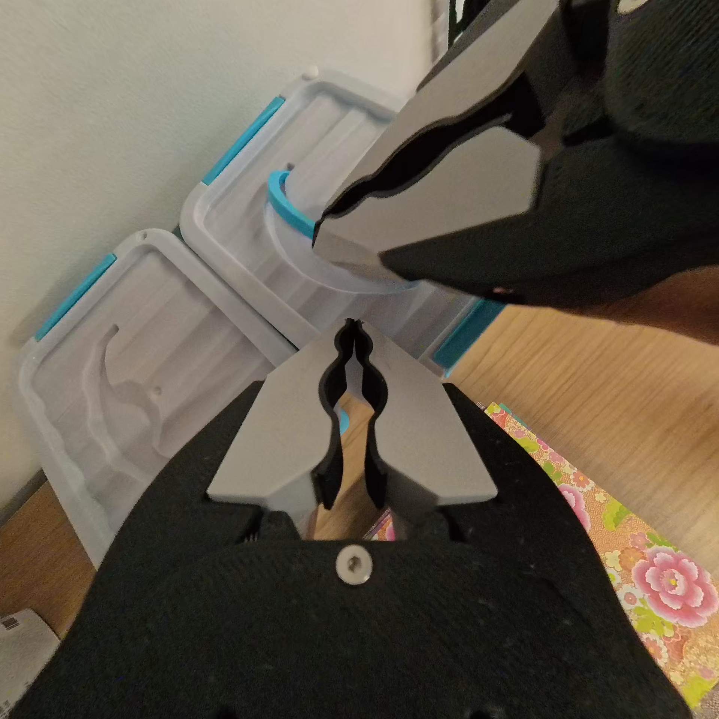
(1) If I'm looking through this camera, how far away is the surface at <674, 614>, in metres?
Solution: approx. 0.152 m
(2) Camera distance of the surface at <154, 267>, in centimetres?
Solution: approx. 19.7 cm
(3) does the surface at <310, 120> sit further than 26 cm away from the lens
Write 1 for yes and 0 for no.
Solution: 0
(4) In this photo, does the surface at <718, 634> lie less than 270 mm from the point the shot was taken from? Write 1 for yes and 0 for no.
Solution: 1
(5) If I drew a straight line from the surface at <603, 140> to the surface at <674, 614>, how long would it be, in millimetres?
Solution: approx. 227 mm
